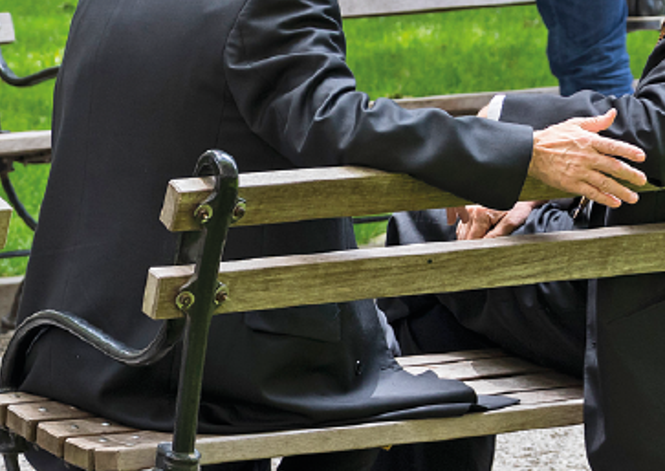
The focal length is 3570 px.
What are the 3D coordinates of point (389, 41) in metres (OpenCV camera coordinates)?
(0.29, -0.98, 17.94)

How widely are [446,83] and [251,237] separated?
1004 cm

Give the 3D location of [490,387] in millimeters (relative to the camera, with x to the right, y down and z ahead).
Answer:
(302, 292, 6857)

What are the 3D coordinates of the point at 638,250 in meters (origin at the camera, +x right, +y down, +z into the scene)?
(0.53, 0.03, 6.22)

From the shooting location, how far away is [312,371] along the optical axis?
6.34 m

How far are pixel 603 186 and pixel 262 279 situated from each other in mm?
677

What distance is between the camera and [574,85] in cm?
1178

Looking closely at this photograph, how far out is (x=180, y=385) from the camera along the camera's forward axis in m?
5.80

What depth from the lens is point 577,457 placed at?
9626mm

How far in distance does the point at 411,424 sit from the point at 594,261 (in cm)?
43

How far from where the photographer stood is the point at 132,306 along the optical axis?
6.31 meters

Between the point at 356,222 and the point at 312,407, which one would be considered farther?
the point at 356,222

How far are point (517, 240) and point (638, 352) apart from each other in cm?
43

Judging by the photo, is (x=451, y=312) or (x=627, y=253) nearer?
(x=627, y=253)

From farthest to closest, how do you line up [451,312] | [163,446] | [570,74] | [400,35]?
[400,35]
[570,74]
[451,312]
[163,446]

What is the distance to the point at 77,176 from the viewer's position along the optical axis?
6.51 metres

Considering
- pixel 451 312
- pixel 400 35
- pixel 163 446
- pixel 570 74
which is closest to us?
pixel 163 446

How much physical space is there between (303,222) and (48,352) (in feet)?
1.79

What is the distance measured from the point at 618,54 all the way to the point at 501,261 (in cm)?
562

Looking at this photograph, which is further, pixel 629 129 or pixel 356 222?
pixel 356 222

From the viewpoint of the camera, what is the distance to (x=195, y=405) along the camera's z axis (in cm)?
581

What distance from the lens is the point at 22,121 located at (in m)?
15.3

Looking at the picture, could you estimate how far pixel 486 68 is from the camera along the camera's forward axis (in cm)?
1683
